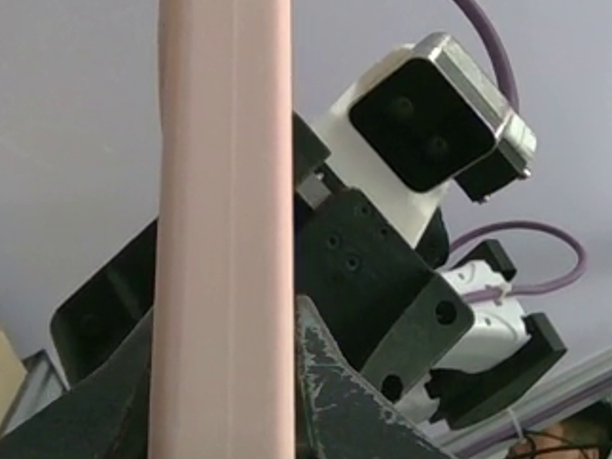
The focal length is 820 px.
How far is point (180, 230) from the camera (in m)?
0.071
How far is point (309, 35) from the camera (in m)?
0.809
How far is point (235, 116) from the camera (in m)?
0.074
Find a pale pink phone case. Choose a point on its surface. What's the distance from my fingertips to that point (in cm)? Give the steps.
Where the fingertips would meet: at (240, 313), depth ≈ 14.8 cm
Pale pink phone case: at (222, 294), depth ≈ 6.9 cm
Forward = object depth - fingertip depth = 6.9 - 14.8 = -7.9 cm
Right of the fingertips ≈ 0.3 cm
Down from the fingertips ≈ -1.5 cm
Straight-line distance = sqrt(forward^2 + right^2 + down^2) = sqrt((-7.9)^2 + 0.3^2 + (-1.5)^2) = 8.0 cm
